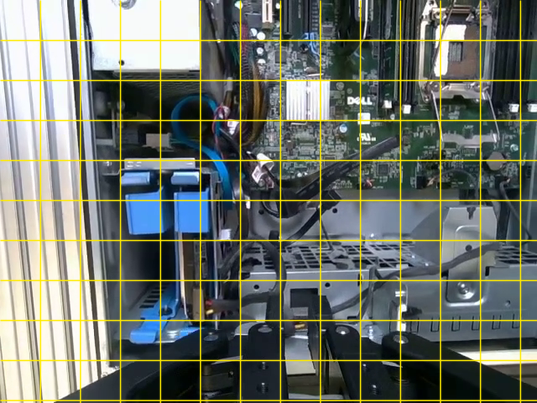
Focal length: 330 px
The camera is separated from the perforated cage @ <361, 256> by 12.6 inches.
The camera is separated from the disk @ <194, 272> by 8.8 inches.
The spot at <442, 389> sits 3.7 inches from the camera.
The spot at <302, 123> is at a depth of 13.2 inches.
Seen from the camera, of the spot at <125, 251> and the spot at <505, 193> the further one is the spot at <505, 193>.
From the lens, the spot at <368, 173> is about 13.9 inches away.
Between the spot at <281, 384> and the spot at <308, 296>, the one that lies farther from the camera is the spot at <308, 296>.
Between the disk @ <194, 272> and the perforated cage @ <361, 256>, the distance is 6.7 inches.
